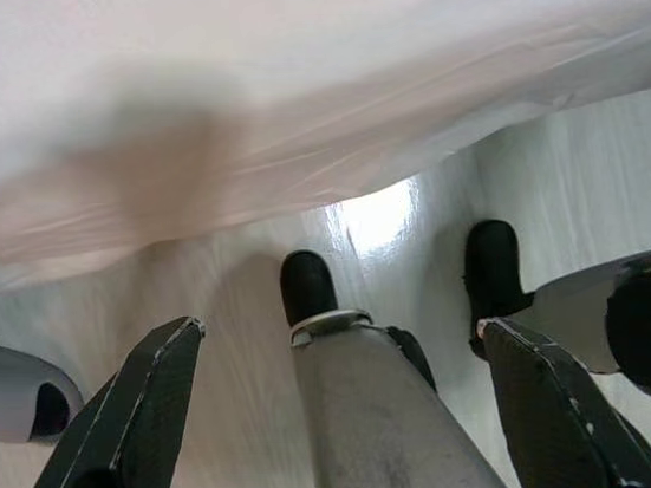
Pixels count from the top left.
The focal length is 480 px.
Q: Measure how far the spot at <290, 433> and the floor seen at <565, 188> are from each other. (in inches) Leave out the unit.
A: 19.2
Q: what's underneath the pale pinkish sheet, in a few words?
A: the shiny floor
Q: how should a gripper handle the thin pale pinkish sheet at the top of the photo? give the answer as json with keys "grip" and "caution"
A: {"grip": "pinch the loose lower edge gently", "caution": "lift slowly so it doesn't tear or snag"}
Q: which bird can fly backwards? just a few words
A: the hummingbird
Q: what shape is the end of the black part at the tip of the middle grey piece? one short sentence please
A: it has a smooth, rounded end.
